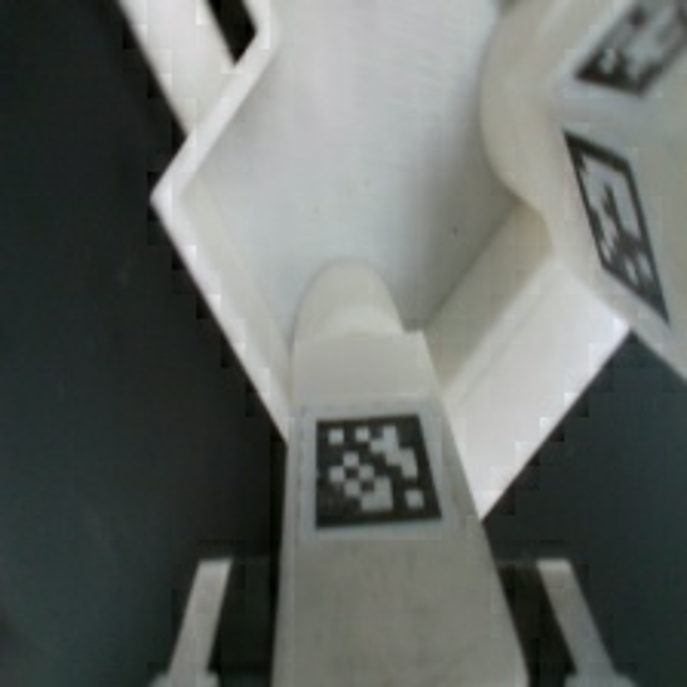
Q: Report the depth value at the point at x=332, y=305. Measure in centimetres.
A: 12.8
Q: camera to the point at x=617, y=354 distance pls
Measure in centimetres.
A: 16.4
Q: What's the z-distance of the point at x=636, y=69 from the camera? Measure in centimetres.
A: 8.3
Q: Give an estimate of the distance between the point at x=194, y=345 and the point at x=440, y=154. Measure in centimetres.
A: 8.0
Q: Out of the point at x=194, y=345 and the point at x=578, y=84, which is closer in?
A: point at x=578, y=84
Q: Please tell me the depth of the point at x=105, y=501 as seen from the camera. Measure in centimetres.
A: 15.1
Q: Checking: how far is the point at x=440, y=154 from my camera right now? Measure in centimetres.
A: 14.2
Q: From the point at x=332, y=305, how far is the point at x=636, y=69? Measure in centimetres.
A: 7.3
